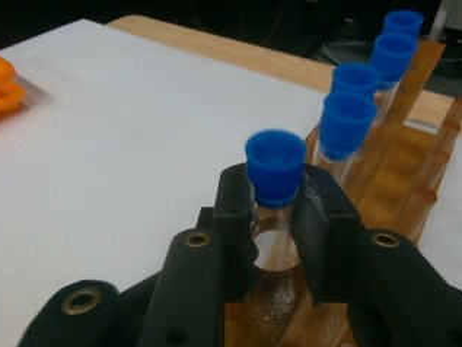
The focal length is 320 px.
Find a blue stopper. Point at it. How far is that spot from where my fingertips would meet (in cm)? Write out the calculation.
Where the fingertips would meet: at (266, 193), depth ≈ 11.2 cm
Blue stopper: at (354, 76), depth ≈ 11.3 cm
Ahead = object depth − fingertip depth = 11.3 − 11.2 = 0.1 cm
Right of the fingertips ≈ 3.2 cm
Down from the fingertips ≈ -4.1 cm
Distance = √(ahead² + right² + down²) = √(0.1² + 3.2² + (-4.1)²) = 5.2 cm
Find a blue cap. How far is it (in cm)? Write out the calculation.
Position in the image: (274, 149)
Opposite edges: (275, 130), (275, 207)
Size in the image = 207 − 130 = 77 px
Actual size ≈ 2.1 cm
Depth = focal length × actual size / size in the image = 320 × 2.1 / 77 = 8.7 cm
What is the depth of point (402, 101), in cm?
16.8
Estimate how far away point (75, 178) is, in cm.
26.4
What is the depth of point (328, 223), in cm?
7.2
